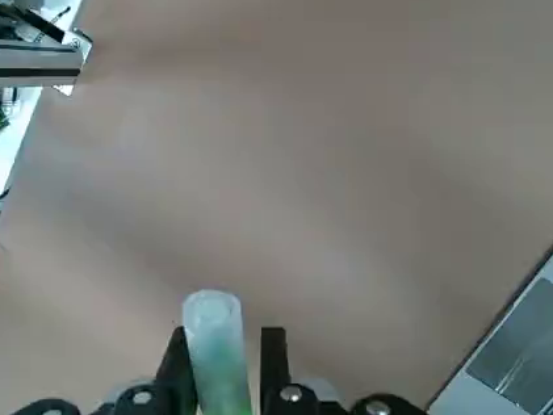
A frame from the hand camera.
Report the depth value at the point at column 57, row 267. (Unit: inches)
28.4 inches.

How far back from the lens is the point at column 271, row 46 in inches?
22.0 inches.

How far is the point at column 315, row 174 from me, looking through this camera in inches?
22.9 inches.

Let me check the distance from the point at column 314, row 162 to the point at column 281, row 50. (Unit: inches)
5.1 inches.

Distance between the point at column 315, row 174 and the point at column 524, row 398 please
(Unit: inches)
13.2 inches.

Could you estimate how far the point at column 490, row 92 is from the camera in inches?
20.1 inches.

